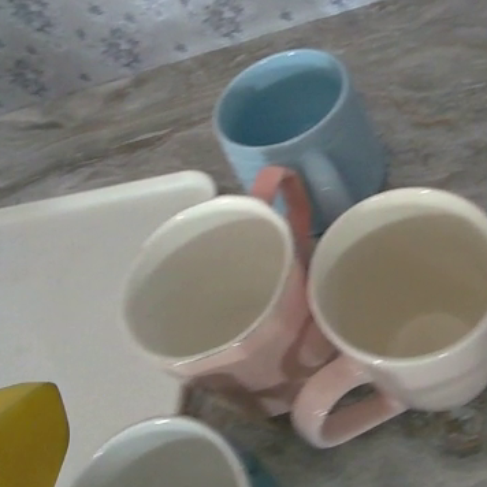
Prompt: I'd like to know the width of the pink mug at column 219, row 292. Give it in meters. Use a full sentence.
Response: To fit around the pink mug at column 219, row 292, the fingers should spread 0.081 meters.

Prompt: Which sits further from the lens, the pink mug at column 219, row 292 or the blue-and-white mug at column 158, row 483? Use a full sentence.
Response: When the blue-and-white mug at column 158, row 483 and the pink mug at column 219, row 292 are compared by camera distance, the farther is the pink mug.

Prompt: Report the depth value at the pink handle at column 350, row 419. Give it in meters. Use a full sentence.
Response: Looking through the camera, the pink handle at column 350, row 419 is about 0.229 meters away.

